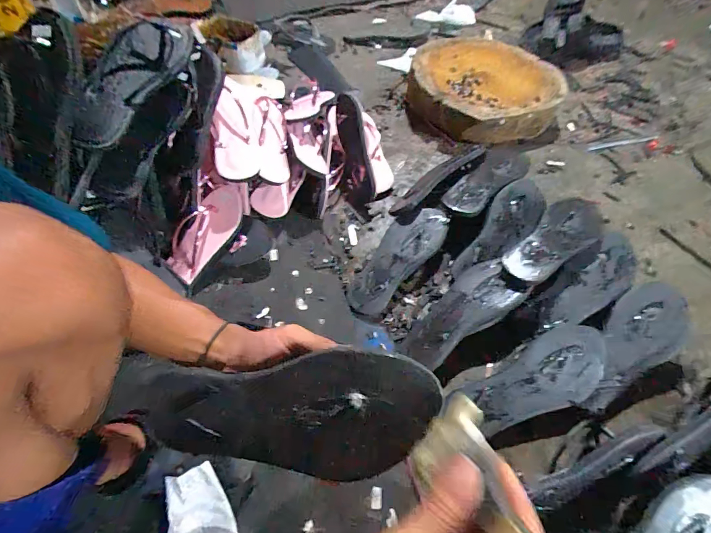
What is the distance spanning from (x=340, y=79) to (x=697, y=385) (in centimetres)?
103.1

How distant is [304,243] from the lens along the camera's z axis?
2.319ft

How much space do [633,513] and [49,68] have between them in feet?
2.845

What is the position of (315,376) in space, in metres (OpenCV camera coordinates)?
(-0.031, 0.084, 0.285)

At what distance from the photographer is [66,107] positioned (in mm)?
479

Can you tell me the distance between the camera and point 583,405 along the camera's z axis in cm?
50.8

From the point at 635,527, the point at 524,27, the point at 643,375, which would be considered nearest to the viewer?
the point at 635,527

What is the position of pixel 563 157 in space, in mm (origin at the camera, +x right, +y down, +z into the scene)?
(456, -239, 813)

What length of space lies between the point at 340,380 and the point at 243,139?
1.747 ft

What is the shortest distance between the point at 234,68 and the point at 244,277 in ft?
2.411

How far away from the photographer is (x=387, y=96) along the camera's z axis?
98.6cm

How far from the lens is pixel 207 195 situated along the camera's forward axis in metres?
0.656

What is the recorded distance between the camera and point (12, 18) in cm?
107.6

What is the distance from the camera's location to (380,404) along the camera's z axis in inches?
10.53

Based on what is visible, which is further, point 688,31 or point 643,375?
point 688,31

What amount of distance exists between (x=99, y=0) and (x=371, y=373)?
1735 millimetres

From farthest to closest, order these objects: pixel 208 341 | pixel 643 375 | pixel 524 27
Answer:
pixel 524 27 → pixel 643 375 → pixel 208 341

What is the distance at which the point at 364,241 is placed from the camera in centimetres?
72.4

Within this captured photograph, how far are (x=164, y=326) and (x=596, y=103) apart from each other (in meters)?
1.069

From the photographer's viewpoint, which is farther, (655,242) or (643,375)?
(655,242)

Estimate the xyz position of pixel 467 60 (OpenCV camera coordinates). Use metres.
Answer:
(0.274, -0.501, 0.906)

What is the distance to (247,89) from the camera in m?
0.762

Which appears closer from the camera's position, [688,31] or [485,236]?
[485,236]
